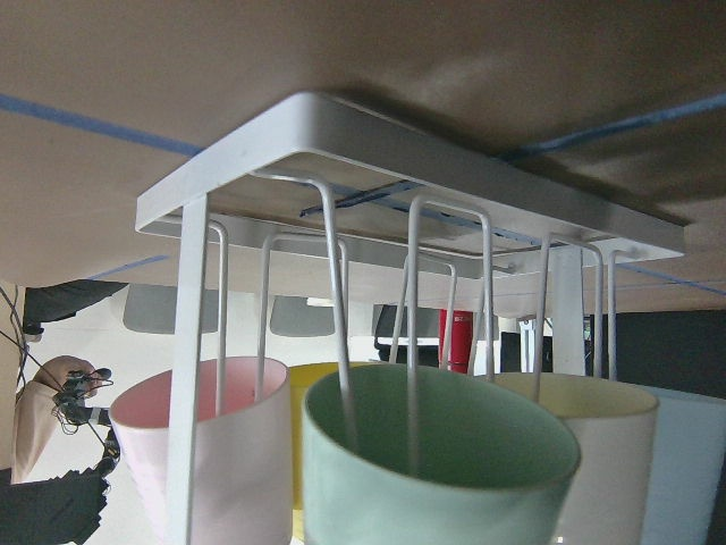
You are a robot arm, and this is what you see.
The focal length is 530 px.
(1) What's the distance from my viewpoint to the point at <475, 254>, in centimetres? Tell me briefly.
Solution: The z-distance from the camera to the point at <475, 254> is 35.6 centimetres.
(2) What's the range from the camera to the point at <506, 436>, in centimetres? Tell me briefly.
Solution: The point at <506, 436> has a depth from the camera of 17.6 centimetres.
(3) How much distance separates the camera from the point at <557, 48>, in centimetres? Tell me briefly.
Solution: Relative to the camera, the point at <557, 48> sits at a depth of 10.6 centimetres.
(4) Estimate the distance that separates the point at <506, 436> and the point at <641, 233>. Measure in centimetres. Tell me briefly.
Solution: The distance separating the point at <506, 436> and the point at <641, 233> is roughly 12.0 centimetres.
